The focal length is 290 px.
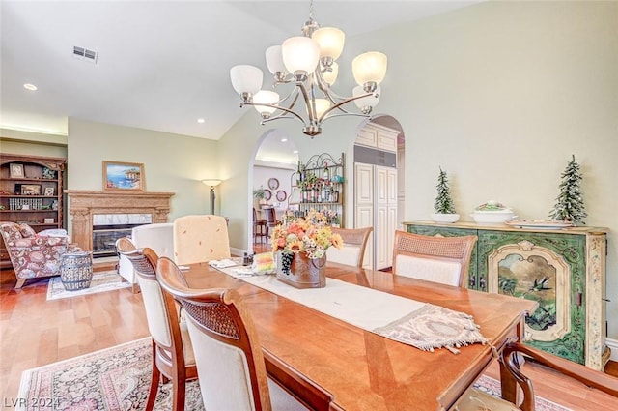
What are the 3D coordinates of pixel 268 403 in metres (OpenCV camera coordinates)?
(-0.10, 0.48, 0.71)

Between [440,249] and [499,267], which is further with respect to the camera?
[499,267]

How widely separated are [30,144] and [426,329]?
26.6 ft

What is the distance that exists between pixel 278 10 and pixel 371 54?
2.09 metres

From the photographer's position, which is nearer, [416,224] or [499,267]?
[499,267]

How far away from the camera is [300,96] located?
16.4 feet

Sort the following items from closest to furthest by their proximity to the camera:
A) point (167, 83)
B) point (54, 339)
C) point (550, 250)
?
point (550, 250) < point (54, 339) < point (167, 83)

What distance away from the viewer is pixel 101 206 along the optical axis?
5.96 m

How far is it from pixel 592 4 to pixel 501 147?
48.8 inches

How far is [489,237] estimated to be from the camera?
2.46 metres

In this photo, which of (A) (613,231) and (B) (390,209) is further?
(B) (390,209)

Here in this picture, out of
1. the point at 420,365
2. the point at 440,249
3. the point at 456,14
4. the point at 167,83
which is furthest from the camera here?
the point at 167,83

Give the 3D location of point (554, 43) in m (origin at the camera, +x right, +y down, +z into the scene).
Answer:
(2.14, -1.41, 2.56)

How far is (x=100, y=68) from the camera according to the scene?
14.5 feet

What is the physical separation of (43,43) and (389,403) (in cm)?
544

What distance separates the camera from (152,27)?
381 cm

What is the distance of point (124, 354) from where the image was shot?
236cm

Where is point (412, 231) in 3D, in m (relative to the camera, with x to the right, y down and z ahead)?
(1.06, 0.27, 3.00)

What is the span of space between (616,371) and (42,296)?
595 centimetres

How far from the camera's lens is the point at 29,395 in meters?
1.85

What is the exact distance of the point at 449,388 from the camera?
0.73m

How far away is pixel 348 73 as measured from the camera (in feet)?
13.6

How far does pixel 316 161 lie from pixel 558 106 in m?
3.00
